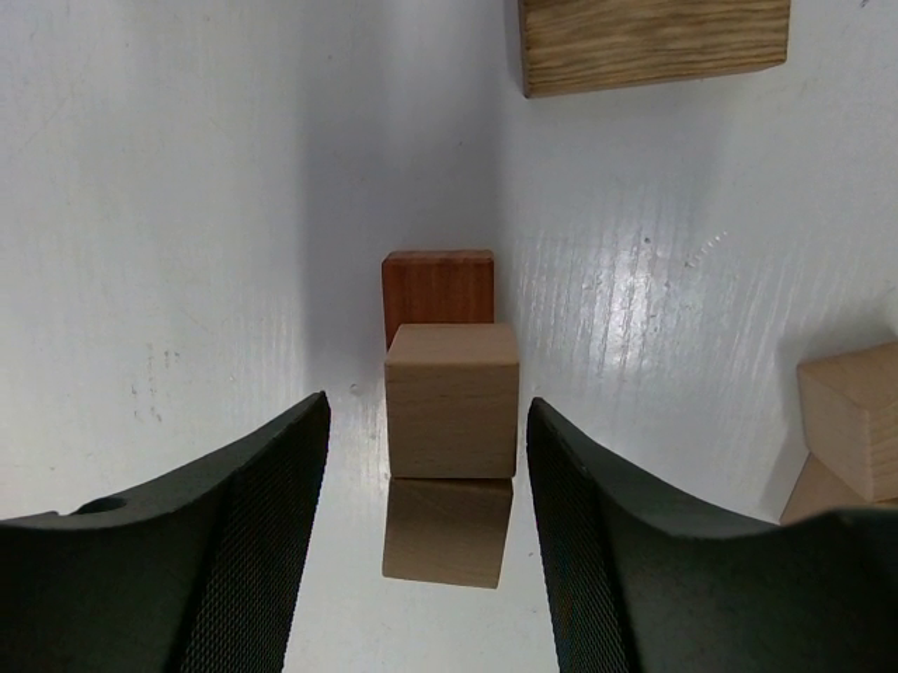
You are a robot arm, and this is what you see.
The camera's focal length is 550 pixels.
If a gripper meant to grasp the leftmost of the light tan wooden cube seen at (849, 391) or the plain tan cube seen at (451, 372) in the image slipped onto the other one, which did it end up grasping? the light tan wooden cube
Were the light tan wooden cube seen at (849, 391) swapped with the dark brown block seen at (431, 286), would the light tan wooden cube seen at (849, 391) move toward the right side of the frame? no
